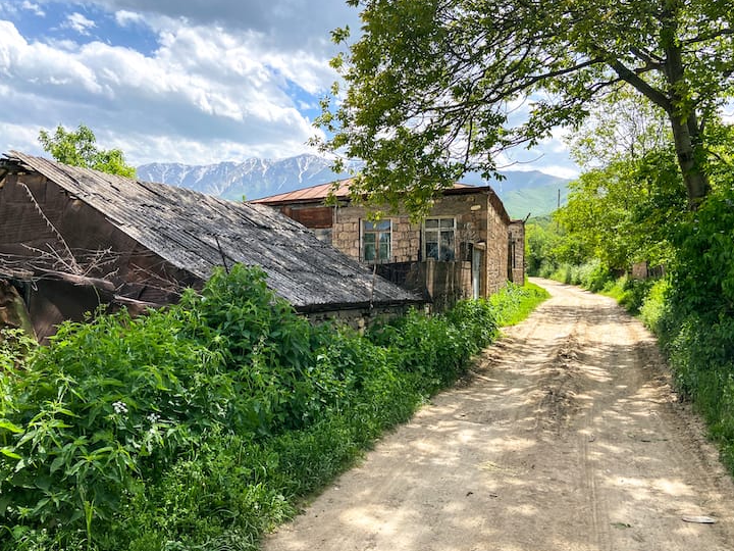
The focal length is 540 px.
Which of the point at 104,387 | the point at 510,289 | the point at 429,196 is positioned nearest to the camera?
the point at 104,387

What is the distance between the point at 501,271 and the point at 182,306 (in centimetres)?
1830

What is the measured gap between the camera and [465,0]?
33.5 feet

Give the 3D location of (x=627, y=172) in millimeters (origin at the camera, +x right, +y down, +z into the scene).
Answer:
(9060, -3559, 18773)

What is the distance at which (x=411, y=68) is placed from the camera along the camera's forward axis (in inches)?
413

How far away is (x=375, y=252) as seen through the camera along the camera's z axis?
1894 cm

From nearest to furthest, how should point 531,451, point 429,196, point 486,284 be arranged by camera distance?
point 531,451, point 429,196, point 486,284

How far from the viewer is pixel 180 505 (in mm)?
3999

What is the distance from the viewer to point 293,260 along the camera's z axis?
1091 cm

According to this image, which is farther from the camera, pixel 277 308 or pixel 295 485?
pixel 277 308

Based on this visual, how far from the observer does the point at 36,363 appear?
4202 mm

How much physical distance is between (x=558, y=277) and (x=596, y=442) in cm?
4629

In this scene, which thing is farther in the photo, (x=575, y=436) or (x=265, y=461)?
(x=575, y=436)

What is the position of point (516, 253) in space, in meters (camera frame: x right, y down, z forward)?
(8.82, -1.29, 31.86)

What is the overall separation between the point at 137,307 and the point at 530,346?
10073 millimetres

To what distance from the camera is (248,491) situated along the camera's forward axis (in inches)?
171

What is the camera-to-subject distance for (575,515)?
4.54m

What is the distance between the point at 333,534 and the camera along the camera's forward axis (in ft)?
14.1

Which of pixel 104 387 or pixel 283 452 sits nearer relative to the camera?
pixel 104 387

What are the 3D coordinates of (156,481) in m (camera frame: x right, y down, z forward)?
(-1.64, 1.61, 4.22)

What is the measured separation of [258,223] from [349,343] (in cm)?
555

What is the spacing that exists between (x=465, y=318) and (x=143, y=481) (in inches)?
392

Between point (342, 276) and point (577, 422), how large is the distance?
557 centimetres
